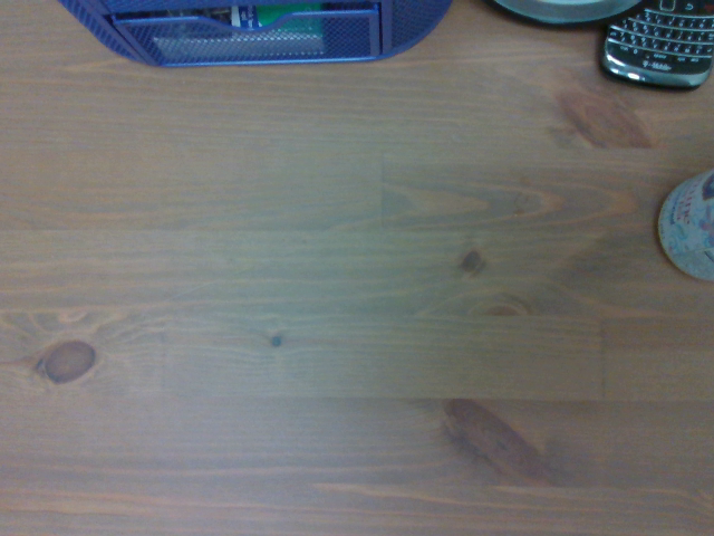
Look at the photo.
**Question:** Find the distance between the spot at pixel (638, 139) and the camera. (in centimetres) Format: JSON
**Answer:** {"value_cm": 38.7}

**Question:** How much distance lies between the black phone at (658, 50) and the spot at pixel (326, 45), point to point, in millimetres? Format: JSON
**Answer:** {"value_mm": 184}

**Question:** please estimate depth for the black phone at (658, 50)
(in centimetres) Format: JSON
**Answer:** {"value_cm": 37.8}

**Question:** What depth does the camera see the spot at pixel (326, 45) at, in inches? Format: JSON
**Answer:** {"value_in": 14.8}

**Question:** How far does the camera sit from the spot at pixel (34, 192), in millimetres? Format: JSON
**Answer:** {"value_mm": 391}

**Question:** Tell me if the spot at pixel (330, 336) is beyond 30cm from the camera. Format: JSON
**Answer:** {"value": true}

